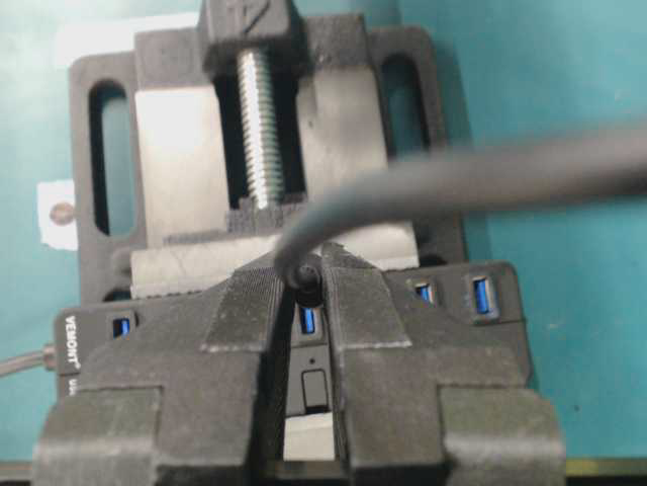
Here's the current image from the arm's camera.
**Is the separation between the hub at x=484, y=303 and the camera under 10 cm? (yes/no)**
no

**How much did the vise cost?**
I can't tell the vise's price from a photo.

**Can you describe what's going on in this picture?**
Dark gripper fingers hold a black cable over a black USB hub with blue ports, which sits next to a vise with a threaded metal screw.

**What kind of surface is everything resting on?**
Everything sits on a plain teal or blue-green surface.

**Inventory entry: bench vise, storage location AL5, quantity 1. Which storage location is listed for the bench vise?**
Location AL5

